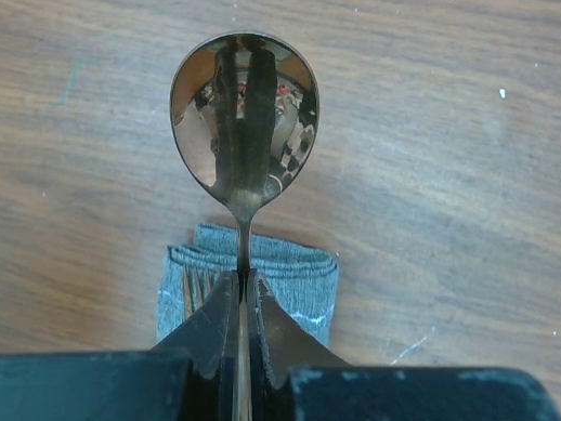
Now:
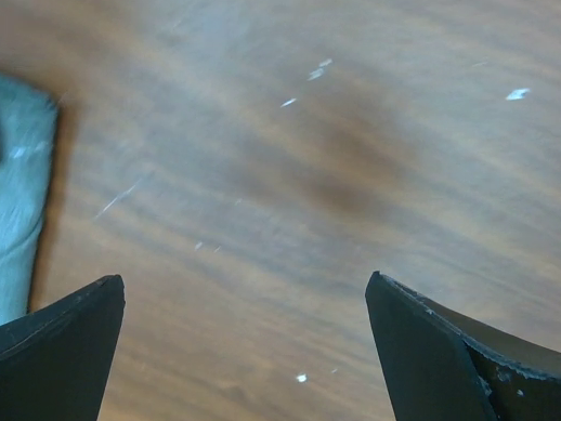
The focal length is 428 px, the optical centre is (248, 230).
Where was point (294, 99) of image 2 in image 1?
out of view
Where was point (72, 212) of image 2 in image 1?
hidden
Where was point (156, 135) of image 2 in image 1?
[454, 278]
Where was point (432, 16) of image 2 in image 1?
out of view
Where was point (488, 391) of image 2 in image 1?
on the gripper
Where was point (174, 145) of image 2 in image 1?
[476, 285]
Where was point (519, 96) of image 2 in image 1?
out of view
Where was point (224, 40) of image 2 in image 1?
[528, 174]
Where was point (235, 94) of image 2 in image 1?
[544, 225]
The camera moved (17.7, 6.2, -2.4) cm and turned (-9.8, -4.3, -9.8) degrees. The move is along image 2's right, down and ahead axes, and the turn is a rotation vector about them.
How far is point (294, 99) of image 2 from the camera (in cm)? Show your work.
Same point in image 1: out of view, so can't triangulate
Depth by eye ≈ 22.2 cm
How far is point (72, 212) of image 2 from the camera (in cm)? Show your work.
Same point in image 1: hidden, so can't triangulate
Depth by eye ≈ 27.1 cm
